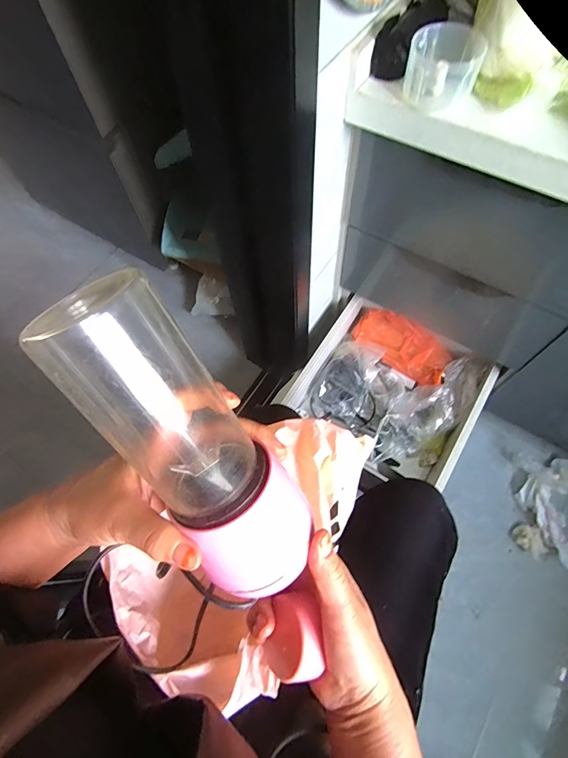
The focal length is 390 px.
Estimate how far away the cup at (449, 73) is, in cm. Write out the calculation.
Endpoints: (438, 22), (438, 112)
Actual size: about 11.6 cm
Apparent size = 112 - 22 = 90 px
Distance from the camera = focal length * actual size / apparent size = 390 * 11.6 / 90 = 50.3 cm
